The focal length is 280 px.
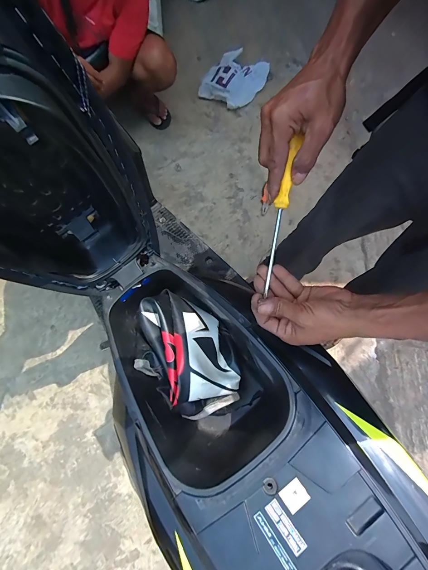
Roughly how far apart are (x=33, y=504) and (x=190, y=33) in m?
2.33

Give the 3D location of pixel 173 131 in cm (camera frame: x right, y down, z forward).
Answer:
(-19.3, -72.9, 132.2)

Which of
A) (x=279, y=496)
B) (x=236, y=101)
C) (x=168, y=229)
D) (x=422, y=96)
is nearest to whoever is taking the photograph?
(x=279, y=496)

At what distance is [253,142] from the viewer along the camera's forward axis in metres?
1.30

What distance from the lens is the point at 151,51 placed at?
0.94 meters

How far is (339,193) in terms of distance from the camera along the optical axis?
617mm

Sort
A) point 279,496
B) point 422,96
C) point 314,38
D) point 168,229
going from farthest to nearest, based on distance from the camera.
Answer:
point 314,38 → point 168,229 → point 422,96 → point 279,496

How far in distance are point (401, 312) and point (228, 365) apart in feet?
1.00

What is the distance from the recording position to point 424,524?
319 mm

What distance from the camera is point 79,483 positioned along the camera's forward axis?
0.90 metres

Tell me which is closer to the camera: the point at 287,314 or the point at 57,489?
the point at 287,314

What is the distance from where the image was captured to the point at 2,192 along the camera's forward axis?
13.04 inches

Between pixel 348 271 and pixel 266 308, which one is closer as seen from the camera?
pixel 266 308

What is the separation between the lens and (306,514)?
32.8 centimetres

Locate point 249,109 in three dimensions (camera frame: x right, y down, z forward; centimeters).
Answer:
(17.0, -84.9, 134.8)

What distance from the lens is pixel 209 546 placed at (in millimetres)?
339

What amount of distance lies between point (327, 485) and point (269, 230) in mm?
960

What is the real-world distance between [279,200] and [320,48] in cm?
16.2

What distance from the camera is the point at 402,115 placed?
1.608 feet

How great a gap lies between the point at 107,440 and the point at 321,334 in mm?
896

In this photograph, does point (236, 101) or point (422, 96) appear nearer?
point (422, 96)

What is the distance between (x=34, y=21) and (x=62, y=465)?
1107mm

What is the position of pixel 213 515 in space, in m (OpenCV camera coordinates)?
(0.000, 0.290, 0.350)
